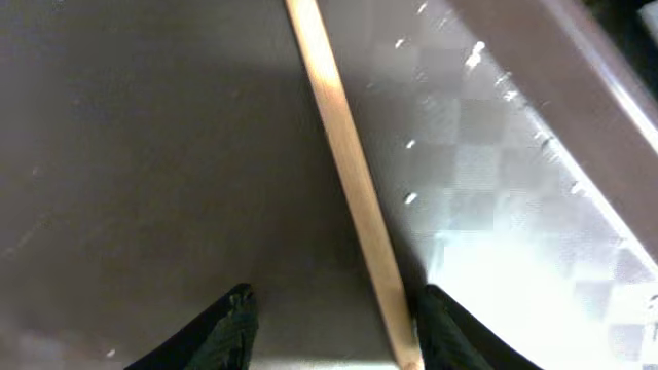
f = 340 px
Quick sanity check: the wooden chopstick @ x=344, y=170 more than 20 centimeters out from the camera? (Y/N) N
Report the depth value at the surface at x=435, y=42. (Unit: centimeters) roughly 8.2 centimeters
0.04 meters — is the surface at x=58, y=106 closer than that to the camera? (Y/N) N
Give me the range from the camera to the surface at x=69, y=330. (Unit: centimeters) roughly 9.6 centimeters
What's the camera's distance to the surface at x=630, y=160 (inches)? roughly 3.2 inches
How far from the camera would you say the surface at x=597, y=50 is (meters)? roughly 0.078 meters
